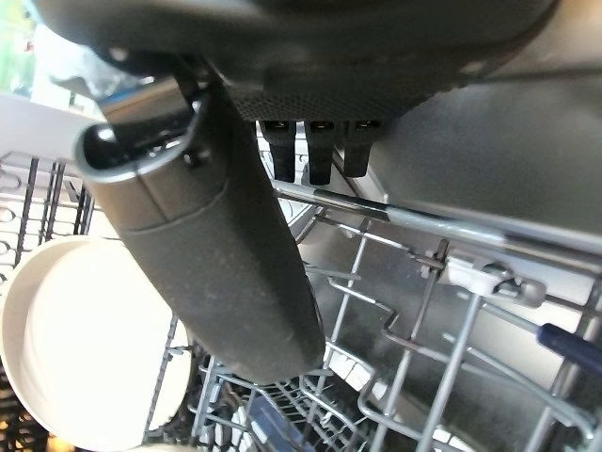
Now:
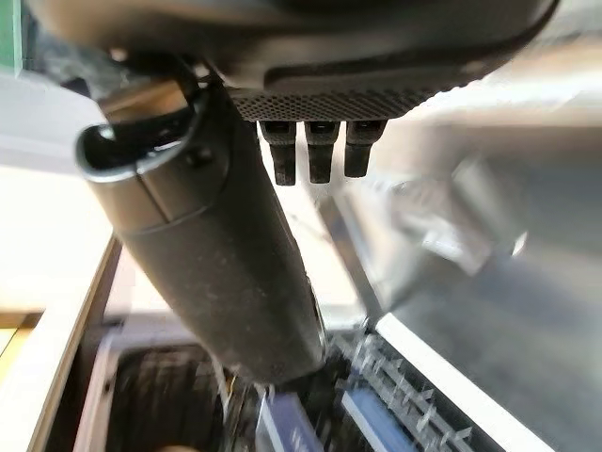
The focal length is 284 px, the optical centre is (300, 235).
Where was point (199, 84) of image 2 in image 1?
on the gripper
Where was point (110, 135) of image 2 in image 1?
on the gripper
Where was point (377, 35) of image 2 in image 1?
on the gripper
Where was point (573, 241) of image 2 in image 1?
[401, 189]
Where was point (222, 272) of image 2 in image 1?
on the gripper
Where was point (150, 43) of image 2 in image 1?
on the gripper
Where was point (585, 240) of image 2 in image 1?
[409, 187]
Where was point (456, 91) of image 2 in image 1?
hidden
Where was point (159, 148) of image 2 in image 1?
on the gripper
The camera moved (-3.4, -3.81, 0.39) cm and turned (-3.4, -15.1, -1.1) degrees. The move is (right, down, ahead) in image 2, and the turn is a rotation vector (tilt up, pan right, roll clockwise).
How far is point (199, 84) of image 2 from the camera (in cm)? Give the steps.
In image 1: it moves with the camera, so can't triangulate
Depth by eye ≈ 5.1 cm
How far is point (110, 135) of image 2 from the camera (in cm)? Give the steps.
In image 1: it moves with the camera, so can't triangulate
Depth by eye ≈ 5.2 cm
